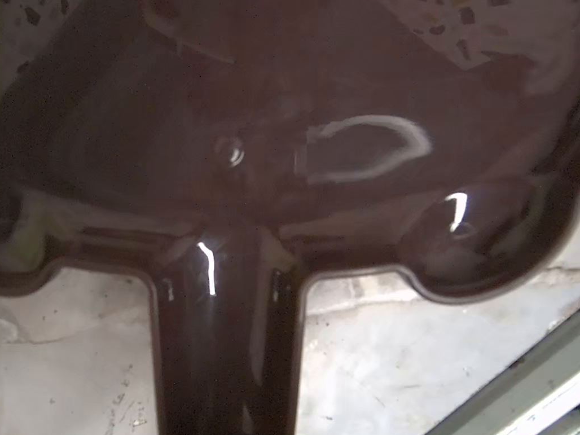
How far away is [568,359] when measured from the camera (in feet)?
0.442

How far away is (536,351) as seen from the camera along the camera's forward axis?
0.135m

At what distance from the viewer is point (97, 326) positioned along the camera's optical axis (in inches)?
4.55

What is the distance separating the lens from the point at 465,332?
12.6 cm

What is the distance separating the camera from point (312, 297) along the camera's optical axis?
0.392 feet

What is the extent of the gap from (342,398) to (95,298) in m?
0.089

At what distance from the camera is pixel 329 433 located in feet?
0.435

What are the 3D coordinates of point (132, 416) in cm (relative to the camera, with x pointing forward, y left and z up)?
(12.5, 5.7, -6.8)

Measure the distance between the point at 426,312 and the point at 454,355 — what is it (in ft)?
0.059

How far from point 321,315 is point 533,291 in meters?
0.062

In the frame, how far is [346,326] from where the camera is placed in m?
0.123

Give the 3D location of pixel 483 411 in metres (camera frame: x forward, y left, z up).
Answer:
(0.139, -0.066, -0.063)

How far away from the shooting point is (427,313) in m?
0.124

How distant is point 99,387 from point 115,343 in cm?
1.9

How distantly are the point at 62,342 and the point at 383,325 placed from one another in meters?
0.107

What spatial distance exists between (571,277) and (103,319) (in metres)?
0.143

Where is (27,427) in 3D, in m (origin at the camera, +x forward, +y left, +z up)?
(0.122, 0.100, -0.075)

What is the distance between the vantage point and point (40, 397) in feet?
0.393
